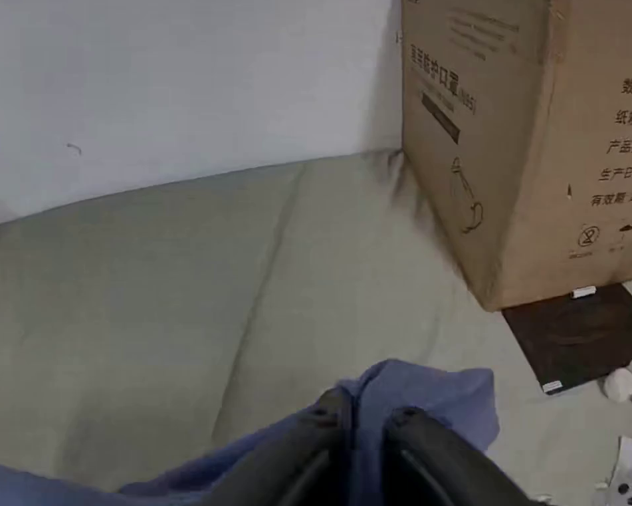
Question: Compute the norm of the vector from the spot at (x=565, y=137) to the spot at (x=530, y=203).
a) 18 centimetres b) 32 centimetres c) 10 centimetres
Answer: c

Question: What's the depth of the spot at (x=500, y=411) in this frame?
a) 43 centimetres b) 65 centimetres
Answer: a

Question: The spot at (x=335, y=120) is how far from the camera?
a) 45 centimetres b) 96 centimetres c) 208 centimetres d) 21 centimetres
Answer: b

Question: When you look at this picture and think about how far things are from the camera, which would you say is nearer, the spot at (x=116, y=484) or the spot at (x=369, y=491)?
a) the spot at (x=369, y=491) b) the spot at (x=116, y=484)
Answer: a

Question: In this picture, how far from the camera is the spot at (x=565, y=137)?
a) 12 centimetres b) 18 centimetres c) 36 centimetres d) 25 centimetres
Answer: c

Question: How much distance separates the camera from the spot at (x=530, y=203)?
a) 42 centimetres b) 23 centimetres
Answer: a

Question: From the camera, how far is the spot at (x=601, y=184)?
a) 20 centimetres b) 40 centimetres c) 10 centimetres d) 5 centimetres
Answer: b

